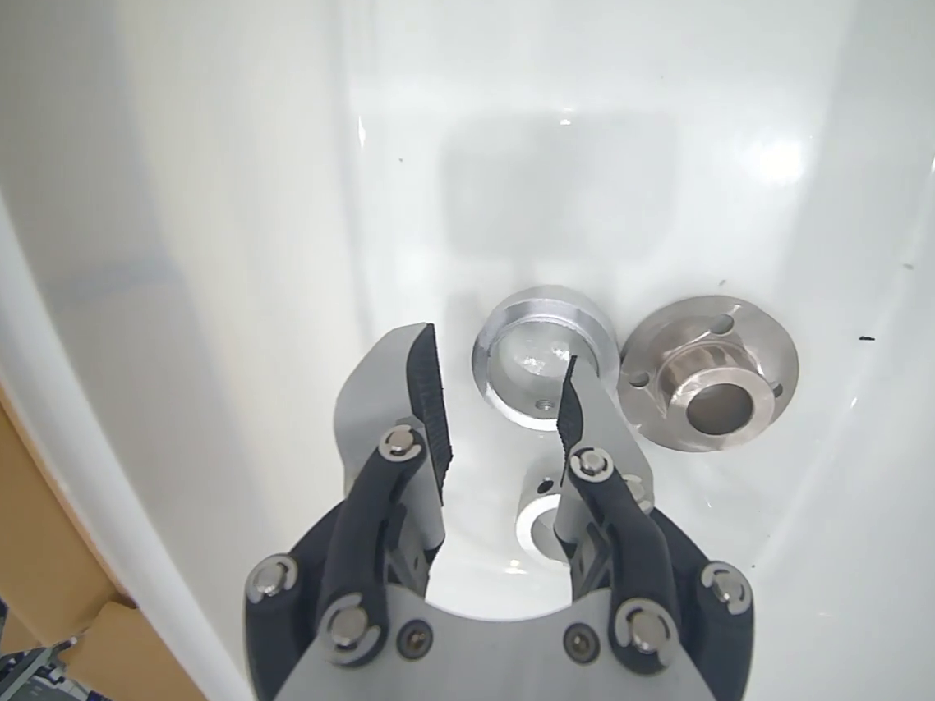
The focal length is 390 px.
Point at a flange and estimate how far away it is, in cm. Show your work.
Location: (709, 372)
Edges: (620, 373), (798, 373)
Span in the image = 798 - 620 = 178 px
Actual span ≈ 5.6 cm
Depth = focal length * actual span / span in the image = 390 * 5.6 / 178 = 12.3 cm
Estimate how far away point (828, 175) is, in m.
0.105
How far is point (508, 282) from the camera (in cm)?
13.5
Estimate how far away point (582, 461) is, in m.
0.086
